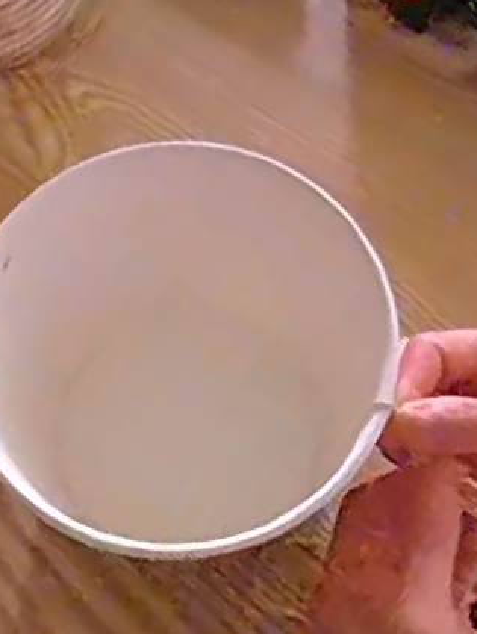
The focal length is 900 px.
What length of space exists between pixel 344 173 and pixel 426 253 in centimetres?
7.3

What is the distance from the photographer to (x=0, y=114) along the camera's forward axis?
548mm

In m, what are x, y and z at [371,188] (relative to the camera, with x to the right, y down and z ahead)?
(0.080, -0.079, 0.547)

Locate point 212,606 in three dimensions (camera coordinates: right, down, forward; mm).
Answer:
(-13, 130, 431)

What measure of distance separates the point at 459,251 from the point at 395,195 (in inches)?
2.03

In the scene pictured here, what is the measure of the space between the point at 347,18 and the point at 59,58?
0.19m

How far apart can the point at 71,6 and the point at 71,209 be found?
259 millimetres

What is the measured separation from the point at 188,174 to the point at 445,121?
23.4cm

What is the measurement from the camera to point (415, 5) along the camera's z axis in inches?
22.21

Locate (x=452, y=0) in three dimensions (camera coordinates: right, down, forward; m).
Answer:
(0.132, -0.197, 0.552)

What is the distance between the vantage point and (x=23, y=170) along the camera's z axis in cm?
53.2

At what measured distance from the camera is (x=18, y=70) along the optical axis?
1.841 ft

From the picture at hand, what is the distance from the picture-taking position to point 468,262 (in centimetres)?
51.8

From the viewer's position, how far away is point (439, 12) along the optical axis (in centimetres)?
55.8

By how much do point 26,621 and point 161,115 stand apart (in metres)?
0.30

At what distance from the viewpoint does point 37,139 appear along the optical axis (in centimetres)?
54.2

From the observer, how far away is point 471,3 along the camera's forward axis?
0.55m

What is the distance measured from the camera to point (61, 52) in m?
0.57
